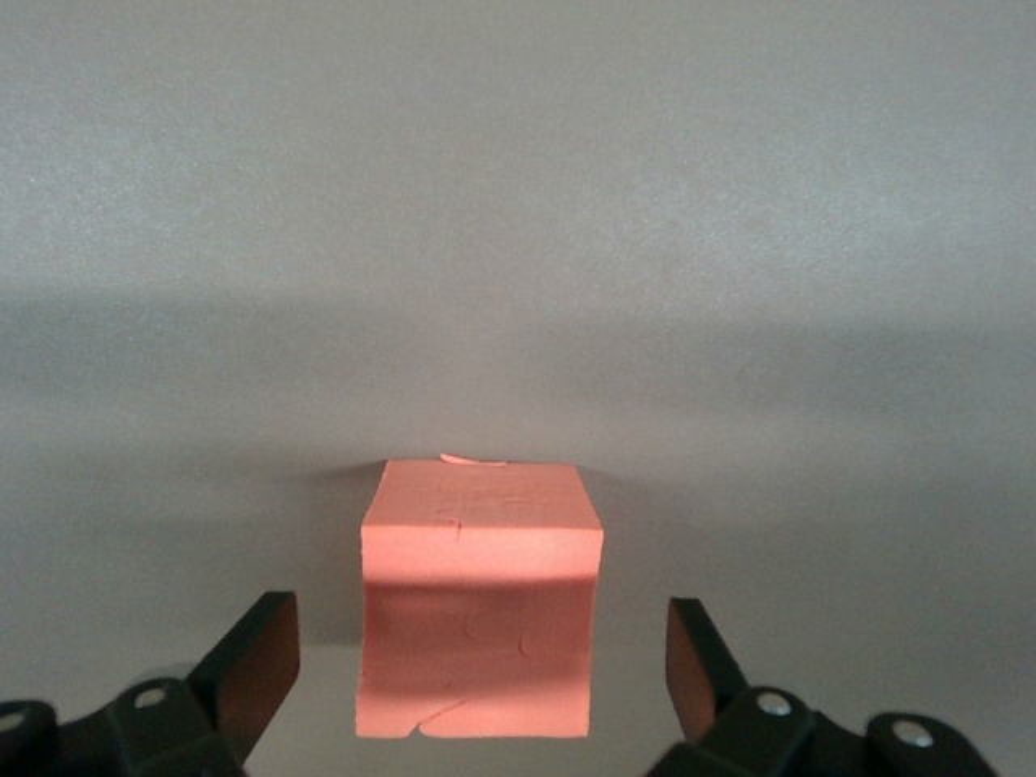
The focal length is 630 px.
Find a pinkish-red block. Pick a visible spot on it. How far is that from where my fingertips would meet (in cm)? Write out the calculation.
Where the fingertips would meet: pixel (483, 632), depth ≈ 16.4 cm
Pinkish-red block: pixel (479, 551), depth ≈ 15.2 cm
Forward = object depth − fingertip depth = 15.2 − 16.4 = -1.2 cm
Right of the fingertips ≈ 0.0 cm
Down from the fingertips ≈ -2.4 cm
Distance = √(forward² + right² + down²) = √((-1.2)² + 0.0² + (-2.4)²) = 2.7 cm
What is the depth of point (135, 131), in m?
0.184
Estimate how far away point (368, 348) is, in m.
0.200
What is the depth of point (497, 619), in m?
0.156
